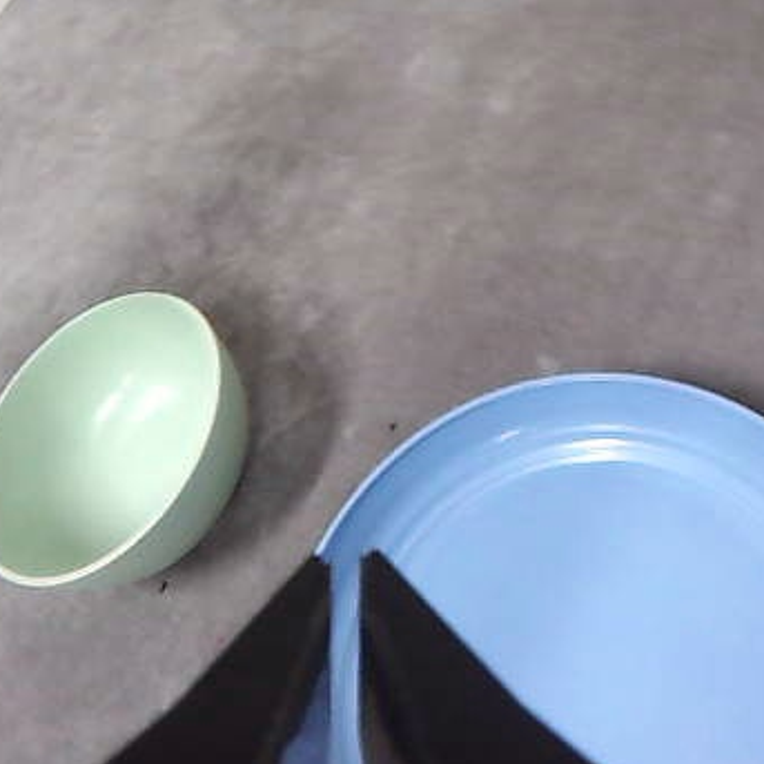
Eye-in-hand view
To line up with the bowl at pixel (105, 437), the gripper must shift left.
Along the tool axis, the bowl sits beyond the tool tip by 33.4 cm.
